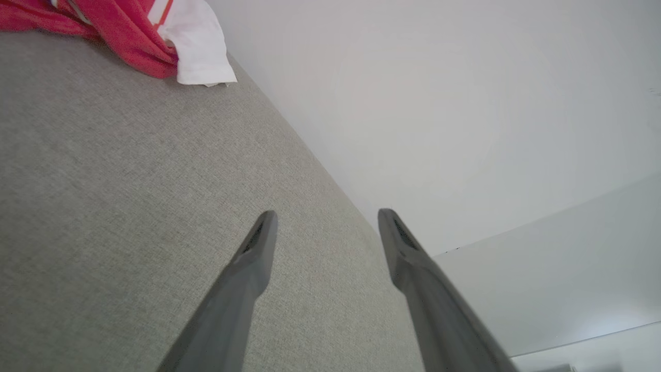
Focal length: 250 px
estimated depth of the point at (223,310) - 6.8 cm.
estimated depth of the point at (98,136) - 16.1 cm.
estimated depth of the point at (213,306) - 6.7 cm.
